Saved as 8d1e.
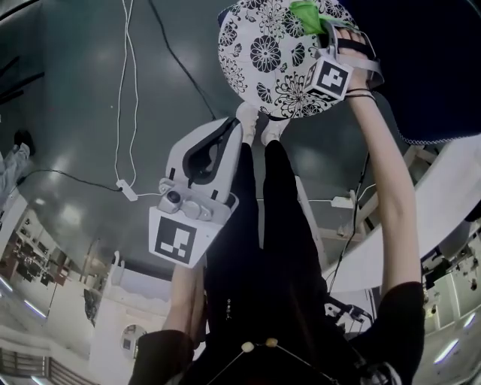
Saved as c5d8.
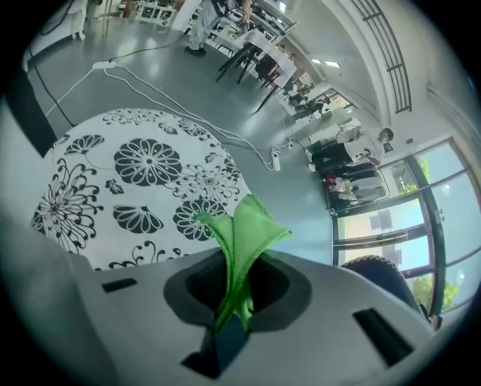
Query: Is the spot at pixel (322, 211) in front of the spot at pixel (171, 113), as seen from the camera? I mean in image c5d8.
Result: no
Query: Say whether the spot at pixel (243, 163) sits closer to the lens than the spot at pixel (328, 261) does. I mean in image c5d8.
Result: yes
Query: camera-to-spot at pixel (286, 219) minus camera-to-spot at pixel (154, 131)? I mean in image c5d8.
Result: around 93.4 centimetres
